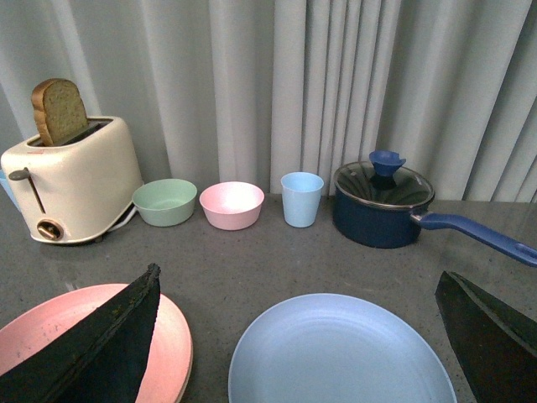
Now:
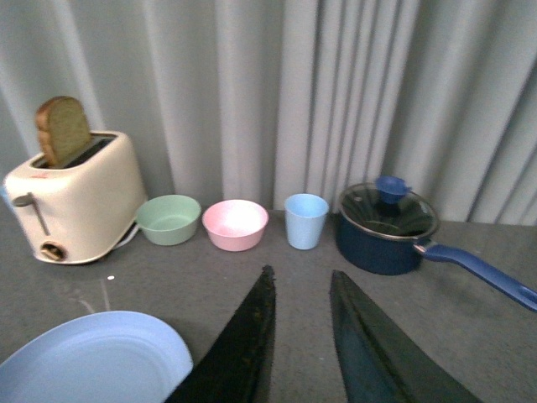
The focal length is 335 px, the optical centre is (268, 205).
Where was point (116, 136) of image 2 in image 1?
[112, 120]
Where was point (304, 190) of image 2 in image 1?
[300, 171]
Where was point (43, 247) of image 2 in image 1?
[39, 225]
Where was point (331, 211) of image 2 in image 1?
[328, 193]
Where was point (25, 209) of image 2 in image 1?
[21, 183]
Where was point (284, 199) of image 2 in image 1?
[280, 179]
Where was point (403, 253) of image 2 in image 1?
[400, 224]
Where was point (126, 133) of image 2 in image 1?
[122, 118]
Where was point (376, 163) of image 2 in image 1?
[370, 141]
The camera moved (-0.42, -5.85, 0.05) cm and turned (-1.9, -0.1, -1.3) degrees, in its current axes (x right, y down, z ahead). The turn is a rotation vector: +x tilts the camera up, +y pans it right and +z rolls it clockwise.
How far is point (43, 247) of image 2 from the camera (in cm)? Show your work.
Match in image 1: (39, 225)
Lens distortion: small
With the camera's turn undone = (39, 225) rotated by (1.9, 0.1, 1.3) degrees = (40, 209)
Shift in y = 209 - 247 = -38 px
Pixels from centre = 209 - 205 = 4 px
Depth = (focal length * move down - pixels from centre * move ahead) / shift = (335 * (-5.85) - 4 * 0.05) / (-38) = (-1959.75 - 0.2) / (-38) = -1959.95 / (-38) = 51.6 cm
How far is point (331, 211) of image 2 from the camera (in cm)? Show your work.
Match in image 1: (328, 193)
Lens distortion: small
With the camera's turn undone = (328, 193) rotated by (1.9, 0.1, 1.3) degrees = (329, 183)
Shift in y = 183 - 211 = -28 px
Pixels from centre = 183 - 205 = -22 px
Depth = (focal length * move down - pixels from centre * move ahead) / shift = (335 * (-5.85) - (-22) * 0.05) / (-28) = (-1959.75 - (-1.1)) / (-28) = -1958.65 / (-28) = 70.0 cm
